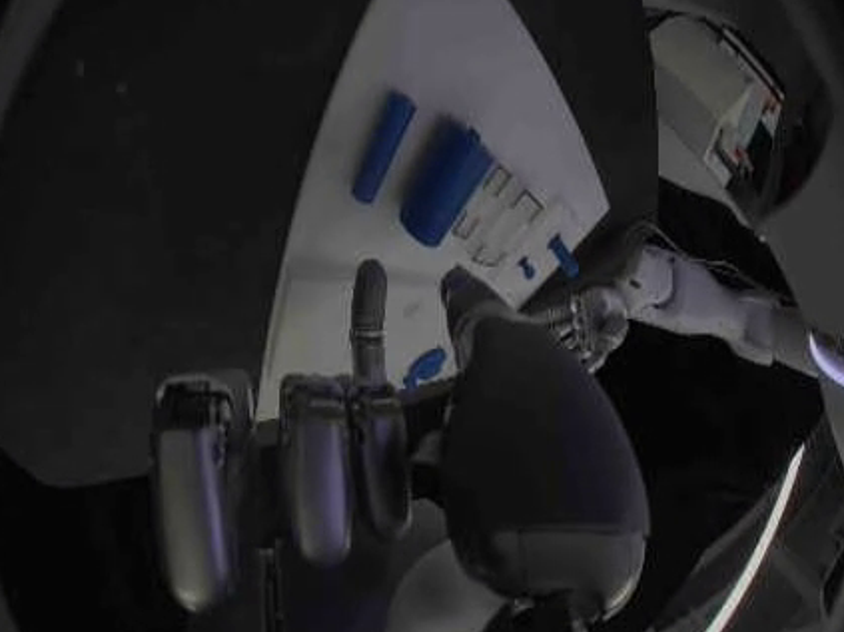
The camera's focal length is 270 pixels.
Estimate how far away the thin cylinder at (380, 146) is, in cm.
12.1
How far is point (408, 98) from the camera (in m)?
0.112
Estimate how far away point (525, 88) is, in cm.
13.2
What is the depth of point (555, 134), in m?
0.171
